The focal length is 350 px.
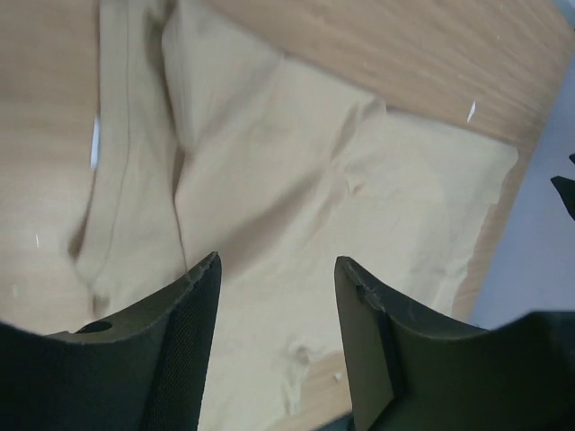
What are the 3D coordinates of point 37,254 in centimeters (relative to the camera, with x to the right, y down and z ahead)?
(-16.6, 2.4, 23.0)

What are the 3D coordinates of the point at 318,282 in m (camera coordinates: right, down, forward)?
(0.036, 0.077, 0.419)

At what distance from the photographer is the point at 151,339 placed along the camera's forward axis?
67 mm

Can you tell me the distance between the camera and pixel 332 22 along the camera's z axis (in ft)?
1.02

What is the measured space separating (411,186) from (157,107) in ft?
1.12

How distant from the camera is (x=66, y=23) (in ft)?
0.66

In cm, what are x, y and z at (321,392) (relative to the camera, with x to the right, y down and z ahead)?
(4.8, 25.6, 51.2)

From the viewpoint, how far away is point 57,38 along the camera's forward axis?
200 millimetres

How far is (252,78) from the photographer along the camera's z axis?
28.0cm

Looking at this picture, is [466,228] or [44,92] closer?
[44,92]

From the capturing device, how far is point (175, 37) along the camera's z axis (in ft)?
0.78

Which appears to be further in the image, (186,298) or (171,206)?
(171,206)

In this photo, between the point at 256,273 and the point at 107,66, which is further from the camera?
the point at 256,273

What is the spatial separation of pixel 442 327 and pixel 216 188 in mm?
245

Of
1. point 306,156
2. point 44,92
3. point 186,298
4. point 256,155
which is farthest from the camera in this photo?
point 306,156

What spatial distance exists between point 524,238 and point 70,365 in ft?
2.81

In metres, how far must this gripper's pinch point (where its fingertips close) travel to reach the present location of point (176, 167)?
0.15

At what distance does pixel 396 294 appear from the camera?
3.93 inches

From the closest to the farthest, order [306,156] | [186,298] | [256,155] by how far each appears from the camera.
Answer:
[186,298] → [256,155] → [306,156]

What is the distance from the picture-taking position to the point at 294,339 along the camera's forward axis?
16.90 inches

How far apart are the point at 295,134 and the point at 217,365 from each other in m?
0.25

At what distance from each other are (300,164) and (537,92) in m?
0.54

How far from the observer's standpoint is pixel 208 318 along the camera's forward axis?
0.12m

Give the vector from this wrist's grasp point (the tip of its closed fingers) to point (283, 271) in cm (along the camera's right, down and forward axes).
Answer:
(-0.2, 4.0, 22.8)

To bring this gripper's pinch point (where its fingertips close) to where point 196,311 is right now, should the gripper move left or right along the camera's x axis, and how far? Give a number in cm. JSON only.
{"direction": "left", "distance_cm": 2.3}

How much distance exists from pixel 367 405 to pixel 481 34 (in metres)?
0.51

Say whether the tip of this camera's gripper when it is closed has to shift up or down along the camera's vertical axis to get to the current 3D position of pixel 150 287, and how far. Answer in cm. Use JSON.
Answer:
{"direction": "down", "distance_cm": 3.9}
